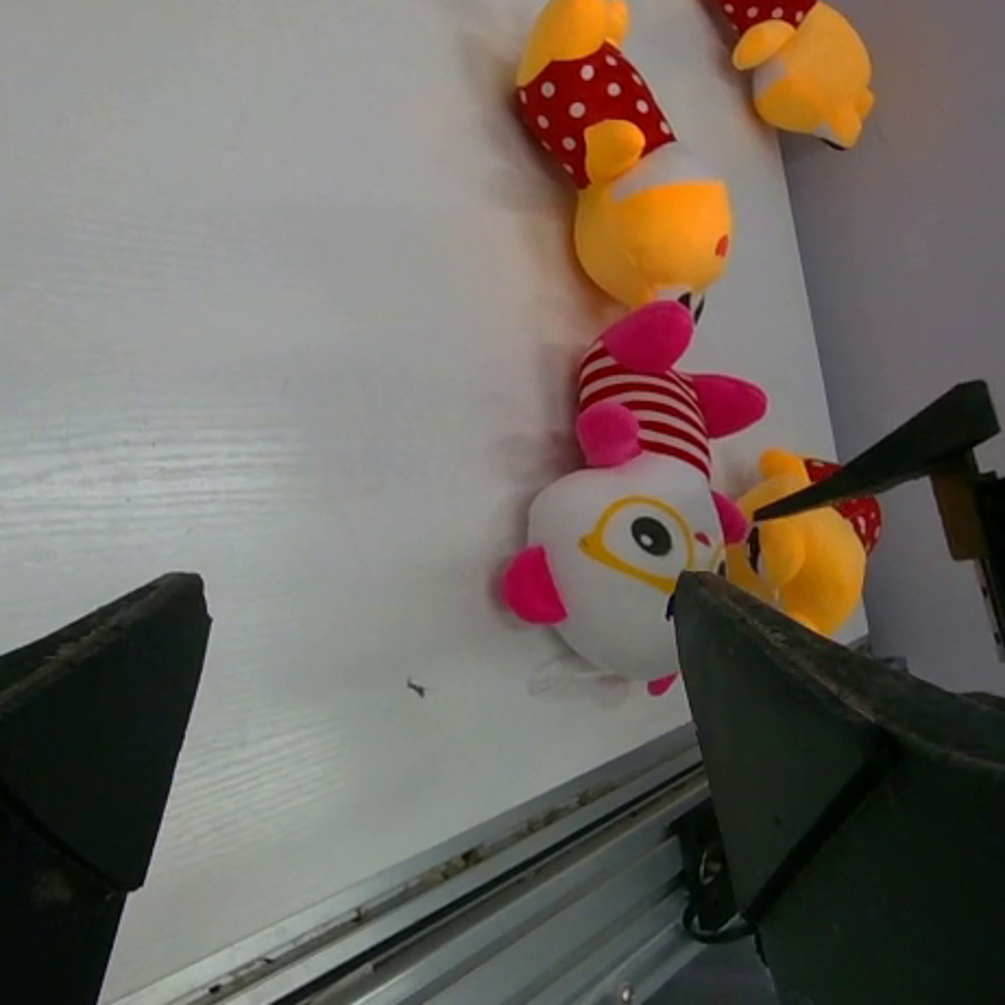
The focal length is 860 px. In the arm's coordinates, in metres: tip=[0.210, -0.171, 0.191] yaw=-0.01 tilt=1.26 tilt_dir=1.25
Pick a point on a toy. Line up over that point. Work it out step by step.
Toy: pixel (633, 519)
Where the gripper would land: (61, 643)
Gap right in the picture ≈ 0.239 m
Gap up in the picture ≈ 0.067 m
Picture right, in the arm's axes = (cos(yaw), sin(yaw)) = (cos(-0.01), sin(-0.01)) = (1.000, -0.010)
Picture up, in the arm's axes = (-sin(yaw), cos(yaw)) = (0.010, 1.000)
Move = gap right × picture right + gap up × picture up = 0.239 × (1.000, -0.010) + 0.067 × (0.010, 1.000) = (0.240, 0.065) m
Target = tip + move = (0.210, -0.171) + (0.240, 0.065) = (0.450, -0.106) m
Distance to move = √(0.240² + 0.065²) = 0.249 m
Lined up to begin with (within 0.02 m)? 0.249 ≥ 0.02, so no
